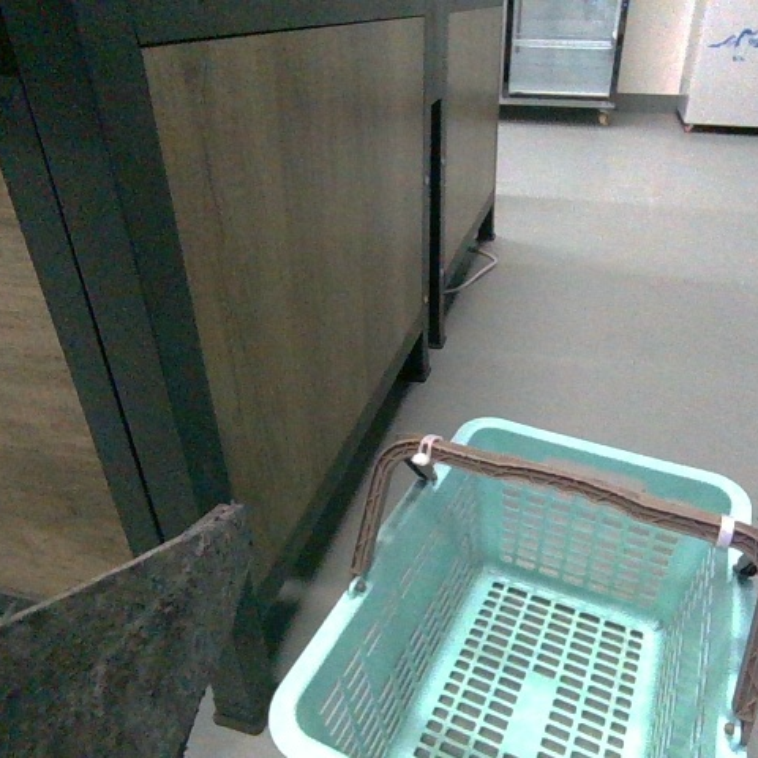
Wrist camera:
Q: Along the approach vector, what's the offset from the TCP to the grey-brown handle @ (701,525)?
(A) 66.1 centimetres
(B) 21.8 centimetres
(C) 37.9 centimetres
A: B
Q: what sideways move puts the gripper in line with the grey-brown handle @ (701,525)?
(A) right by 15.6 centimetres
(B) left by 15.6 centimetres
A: A
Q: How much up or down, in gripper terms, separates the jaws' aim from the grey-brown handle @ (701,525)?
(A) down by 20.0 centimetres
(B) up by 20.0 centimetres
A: A
